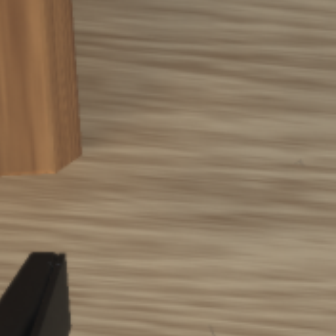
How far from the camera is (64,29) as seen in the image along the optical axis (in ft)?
0.492

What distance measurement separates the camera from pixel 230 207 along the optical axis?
0.166 metres

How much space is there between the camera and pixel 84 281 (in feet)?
0.551

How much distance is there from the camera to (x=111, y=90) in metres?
0.164

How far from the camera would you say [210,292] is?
0.549 feet

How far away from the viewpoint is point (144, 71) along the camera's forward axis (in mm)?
164

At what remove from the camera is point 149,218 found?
0.546 ft
